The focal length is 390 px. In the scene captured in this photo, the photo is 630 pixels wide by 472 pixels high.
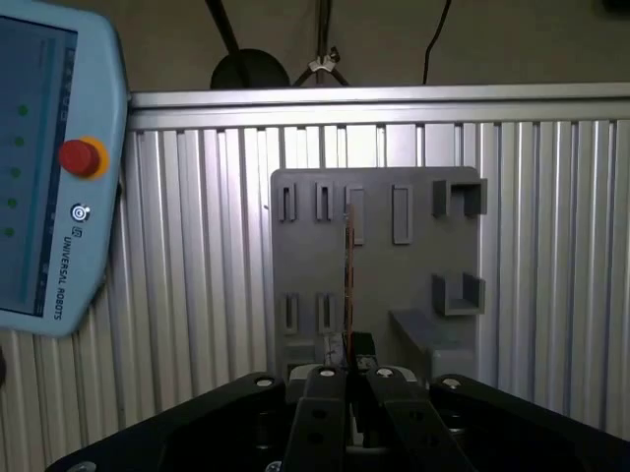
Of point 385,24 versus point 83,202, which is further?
point 385,24

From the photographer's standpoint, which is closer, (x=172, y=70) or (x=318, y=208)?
(x=318, y=208)

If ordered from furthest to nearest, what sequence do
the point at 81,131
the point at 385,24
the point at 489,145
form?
the point at 385,24
the point at 489,145
the point at 81,131

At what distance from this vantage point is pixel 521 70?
122.5 centimetres

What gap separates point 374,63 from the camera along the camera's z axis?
119.4 cm

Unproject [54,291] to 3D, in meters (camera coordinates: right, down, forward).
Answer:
(-0.241, 0.047, 0.355)

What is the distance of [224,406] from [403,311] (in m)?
0.312

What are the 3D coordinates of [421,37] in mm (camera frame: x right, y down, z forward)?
(327, -624, 1190)

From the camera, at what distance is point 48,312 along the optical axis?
0.358m

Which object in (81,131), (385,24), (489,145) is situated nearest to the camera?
(81,131)

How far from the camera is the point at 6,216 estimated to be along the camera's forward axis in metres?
0.352

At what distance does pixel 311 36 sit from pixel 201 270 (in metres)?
1.028

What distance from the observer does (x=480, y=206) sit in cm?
35.3

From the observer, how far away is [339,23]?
1.178 meters

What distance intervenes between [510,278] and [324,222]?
202 mm

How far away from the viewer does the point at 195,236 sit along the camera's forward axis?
390 mm

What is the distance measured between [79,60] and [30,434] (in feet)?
1.245

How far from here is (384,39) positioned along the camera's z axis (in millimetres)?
1187

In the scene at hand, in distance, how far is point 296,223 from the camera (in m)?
0.384

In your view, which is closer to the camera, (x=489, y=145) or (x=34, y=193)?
(x=34, y=193)

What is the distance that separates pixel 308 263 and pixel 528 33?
4.138 ft

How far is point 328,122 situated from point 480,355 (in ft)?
0.945

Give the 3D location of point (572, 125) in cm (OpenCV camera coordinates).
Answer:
(26.2, -11.7, 39.2)
